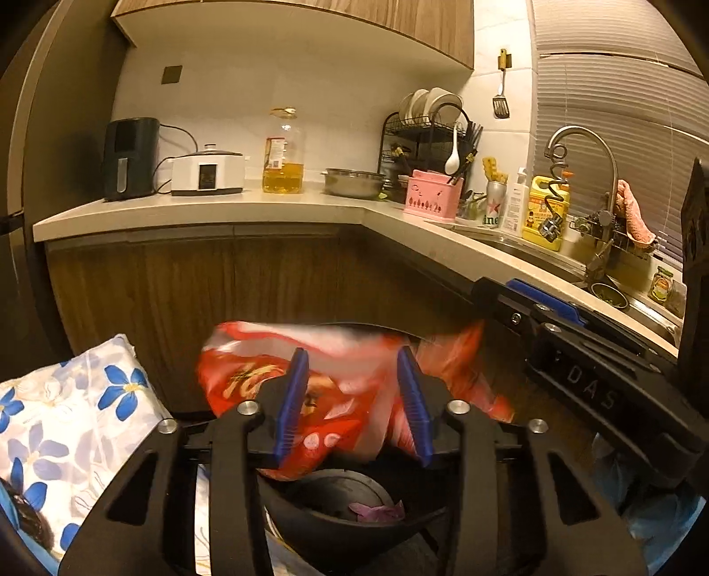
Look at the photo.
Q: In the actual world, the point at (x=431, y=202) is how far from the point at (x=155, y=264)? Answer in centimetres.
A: approx 75.0cm
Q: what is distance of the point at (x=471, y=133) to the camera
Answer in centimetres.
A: About 93.1cm.
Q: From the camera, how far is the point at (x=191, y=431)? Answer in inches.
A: I'd estimate 2.8in.
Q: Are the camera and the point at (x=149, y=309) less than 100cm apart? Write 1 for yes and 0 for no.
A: 1
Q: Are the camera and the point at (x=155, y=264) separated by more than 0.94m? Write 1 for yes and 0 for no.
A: 0
